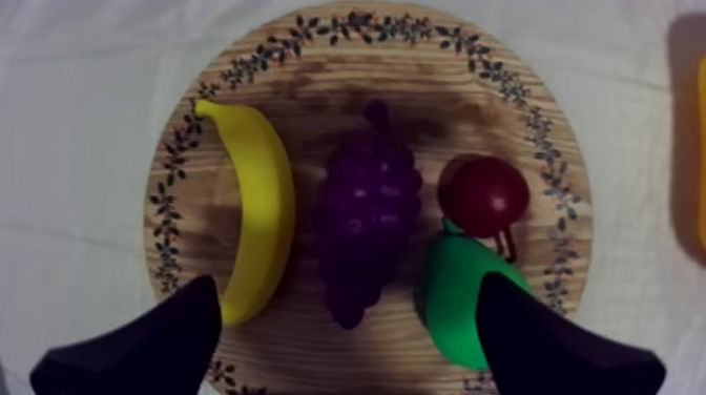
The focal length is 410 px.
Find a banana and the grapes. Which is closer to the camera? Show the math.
Banana: pixel (258, 215), depth ≈ 22.6 cm
Grapes: pixel (366, 236), depth ≈ 20.4 cm
Depths: 20.4 < 22.6
Closer: grapes
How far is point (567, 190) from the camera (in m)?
0.24
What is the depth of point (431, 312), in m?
0.21
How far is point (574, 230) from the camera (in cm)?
24.1
